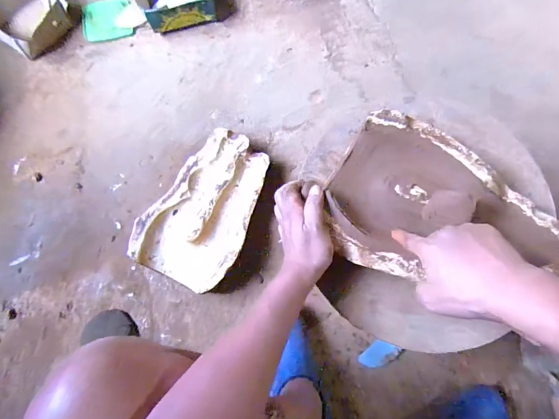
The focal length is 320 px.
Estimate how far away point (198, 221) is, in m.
0.717
